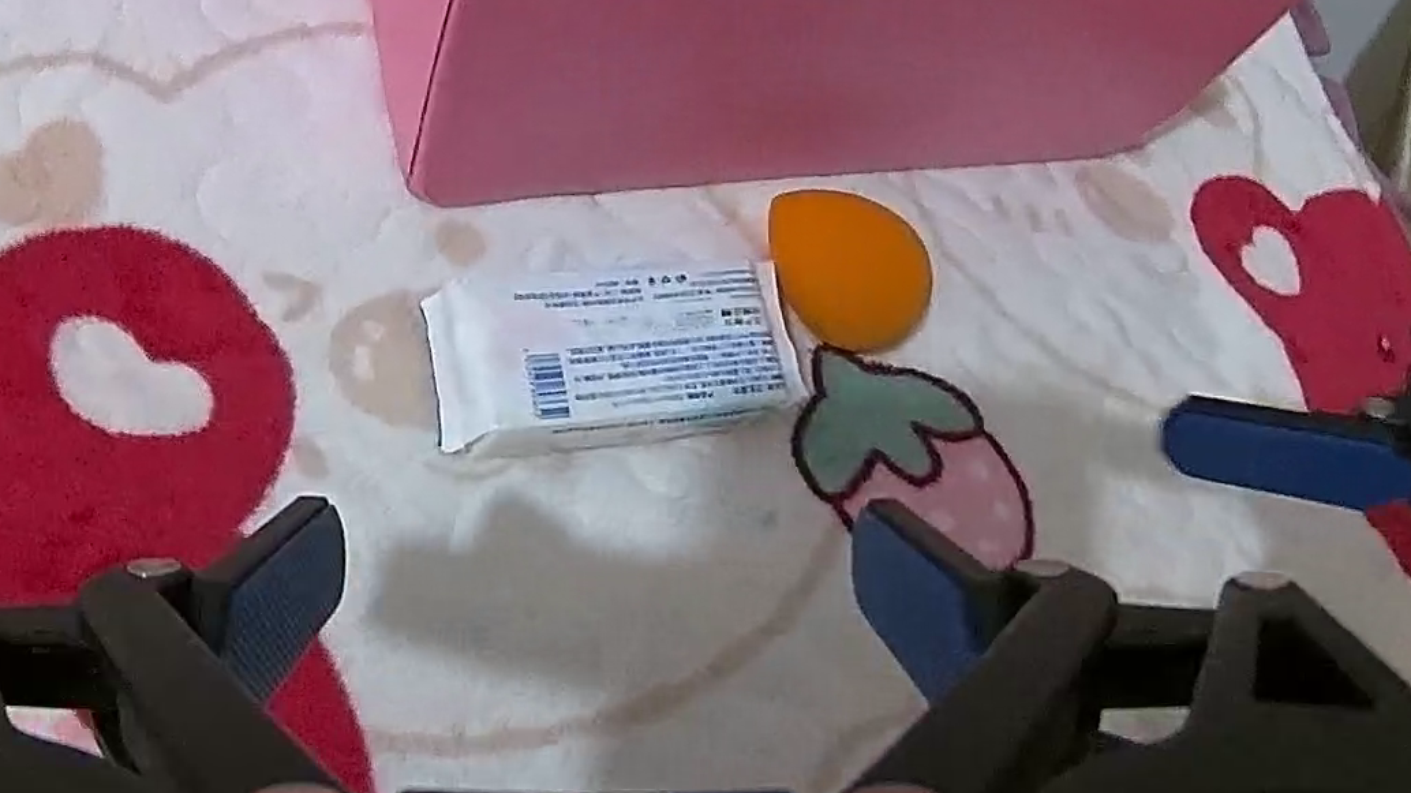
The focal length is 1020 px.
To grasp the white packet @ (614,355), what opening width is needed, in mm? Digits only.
41
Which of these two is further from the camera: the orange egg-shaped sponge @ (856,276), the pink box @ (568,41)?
orange egg-shaped sponge
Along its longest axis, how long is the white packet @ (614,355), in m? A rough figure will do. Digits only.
0.09
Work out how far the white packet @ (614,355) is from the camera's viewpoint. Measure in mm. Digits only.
237
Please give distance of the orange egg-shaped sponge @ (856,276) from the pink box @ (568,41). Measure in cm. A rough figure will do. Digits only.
10
